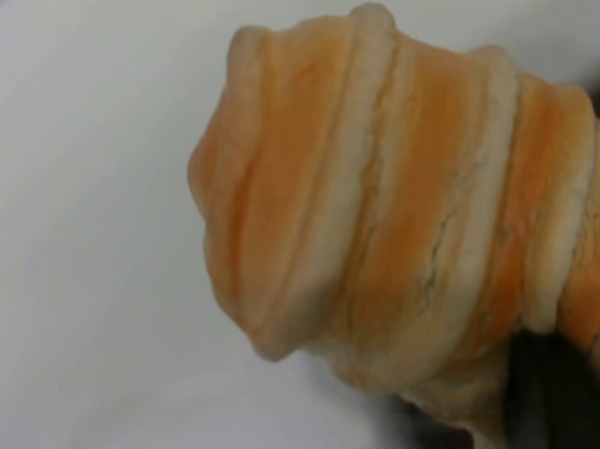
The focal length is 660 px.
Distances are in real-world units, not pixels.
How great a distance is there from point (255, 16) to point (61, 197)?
5.20 inches

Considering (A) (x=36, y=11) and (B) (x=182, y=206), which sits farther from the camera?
(A) (x=36, y=11)

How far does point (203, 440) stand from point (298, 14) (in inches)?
8.23

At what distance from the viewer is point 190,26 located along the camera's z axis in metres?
0.344

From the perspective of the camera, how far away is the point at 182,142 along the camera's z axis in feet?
1.076

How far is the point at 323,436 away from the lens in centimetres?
28.2

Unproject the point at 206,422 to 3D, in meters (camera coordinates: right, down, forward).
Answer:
(-0.041, 0.087, 0.292)

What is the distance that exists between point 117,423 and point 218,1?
0.695 ft

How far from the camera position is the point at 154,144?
1.084 ft

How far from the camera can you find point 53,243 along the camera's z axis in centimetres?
32.6

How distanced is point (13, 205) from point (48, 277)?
43 mm

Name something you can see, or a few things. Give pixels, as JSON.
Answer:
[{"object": "bread", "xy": [402, 207]}]

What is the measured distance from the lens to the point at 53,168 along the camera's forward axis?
13.25 inches

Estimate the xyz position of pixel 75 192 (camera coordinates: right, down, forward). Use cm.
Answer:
(-11.0, -1.6, 33.1)

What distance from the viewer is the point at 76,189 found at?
0.331 metres

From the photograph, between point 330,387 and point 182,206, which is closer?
point 330,387

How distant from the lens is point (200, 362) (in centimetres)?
29.9

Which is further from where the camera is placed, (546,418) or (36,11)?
(36,11)
